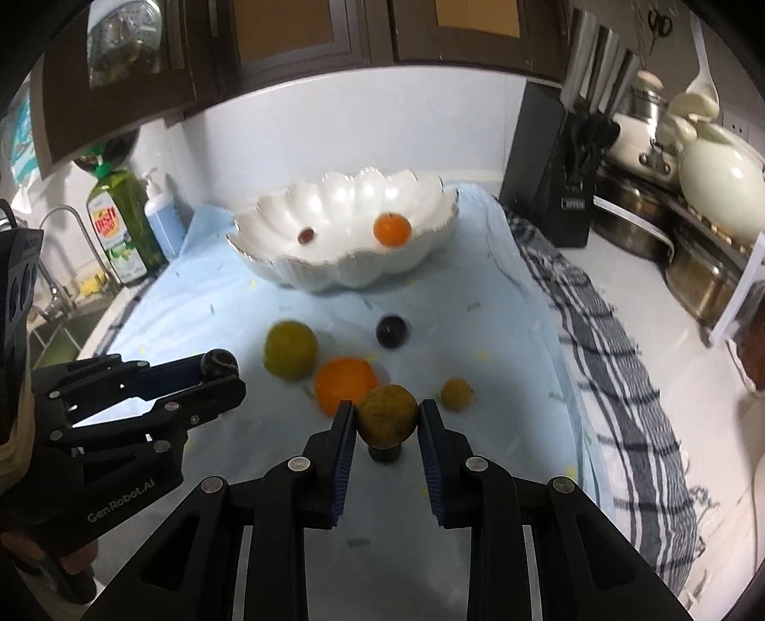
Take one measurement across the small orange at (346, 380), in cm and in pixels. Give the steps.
Real span ~ 4.5 cm
Edges: (315, 396), (372, 368)
Span in pixels = sqrt((372 - 315)**2 + (396 - 368)**2) = 64 px
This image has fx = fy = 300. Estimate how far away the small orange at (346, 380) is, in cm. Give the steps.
Distance from the camera = focal length * real span / span in pixels = 300 * 4.5 / 64 = 21.1 cm
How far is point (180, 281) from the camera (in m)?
0.379
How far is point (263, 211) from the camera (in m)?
0.381
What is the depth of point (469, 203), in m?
0.410
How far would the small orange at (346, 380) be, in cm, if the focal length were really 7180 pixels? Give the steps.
Distance from the camera = focal length * real span / span in pixels = 7180 * 4.5 / 64 = 504.8 cm
